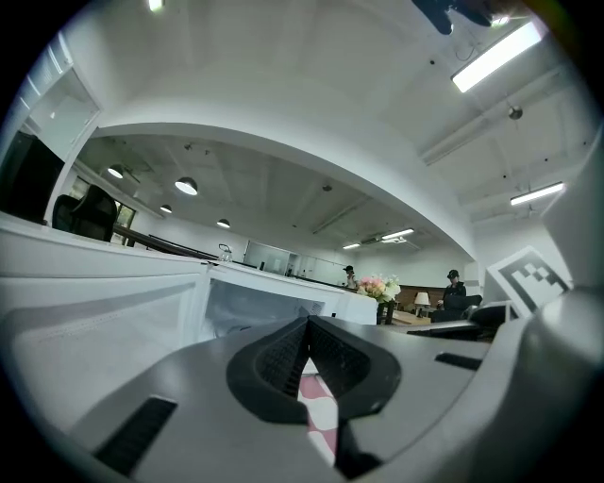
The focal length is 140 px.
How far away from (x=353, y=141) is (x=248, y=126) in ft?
3.987

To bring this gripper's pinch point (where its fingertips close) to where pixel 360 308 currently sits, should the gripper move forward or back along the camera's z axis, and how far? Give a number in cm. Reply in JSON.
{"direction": "forward", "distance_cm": 22.6}

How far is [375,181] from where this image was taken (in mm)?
1444

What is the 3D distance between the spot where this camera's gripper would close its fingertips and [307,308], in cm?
37.3

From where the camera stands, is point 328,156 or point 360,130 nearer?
point 328,156

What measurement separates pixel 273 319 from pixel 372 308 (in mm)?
390

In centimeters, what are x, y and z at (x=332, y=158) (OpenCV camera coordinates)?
(30.1, -87.9, 133.3)

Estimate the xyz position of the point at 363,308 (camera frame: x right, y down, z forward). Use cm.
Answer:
(15.8, 17.2, 33.9)

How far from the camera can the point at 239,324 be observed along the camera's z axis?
44.6 cm

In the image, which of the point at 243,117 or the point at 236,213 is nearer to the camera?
the point at 243,117

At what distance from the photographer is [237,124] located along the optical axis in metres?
1.105

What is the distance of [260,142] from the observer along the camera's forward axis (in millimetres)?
1213

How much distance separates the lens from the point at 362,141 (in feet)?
5.053

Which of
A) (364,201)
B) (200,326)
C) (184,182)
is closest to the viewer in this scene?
(200,326)

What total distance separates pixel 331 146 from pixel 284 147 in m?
0.523

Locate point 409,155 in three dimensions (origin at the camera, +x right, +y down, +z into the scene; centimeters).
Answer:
(173.0, -143.9, 180.3)

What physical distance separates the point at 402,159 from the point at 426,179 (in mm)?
640

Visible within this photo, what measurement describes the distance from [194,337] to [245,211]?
4.879 m

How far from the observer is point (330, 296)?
0.352 metres

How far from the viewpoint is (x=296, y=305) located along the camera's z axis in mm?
552

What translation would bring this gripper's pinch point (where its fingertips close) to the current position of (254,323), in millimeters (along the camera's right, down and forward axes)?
(-198, 259, 384)

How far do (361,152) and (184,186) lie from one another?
3.277 metres

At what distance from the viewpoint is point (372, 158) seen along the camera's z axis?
153.9cm

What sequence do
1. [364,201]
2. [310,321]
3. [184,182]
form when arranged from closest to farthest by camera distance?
[310,321]
[184,182]
[364,201]

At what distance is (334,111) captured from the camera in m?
1.477

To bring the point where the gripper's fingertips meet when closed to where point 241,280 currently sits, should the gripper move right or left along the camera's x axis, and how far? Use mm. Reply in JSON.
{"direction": "left", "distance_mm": 144}

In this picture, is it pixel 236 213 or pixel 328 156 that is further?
pixel 236 213
